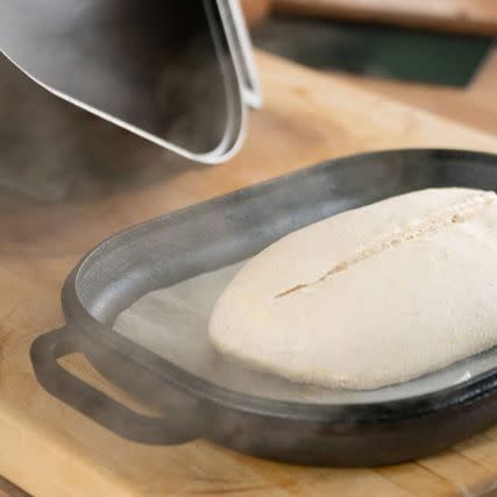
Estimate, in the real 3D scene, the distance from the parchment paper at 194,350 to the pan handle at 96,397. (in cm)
7.2 centimetres.
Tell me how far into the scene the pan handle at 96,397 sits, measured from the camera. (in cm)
93.0 centimetres.
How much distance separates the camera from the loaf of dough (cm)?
96.0 centimetres.
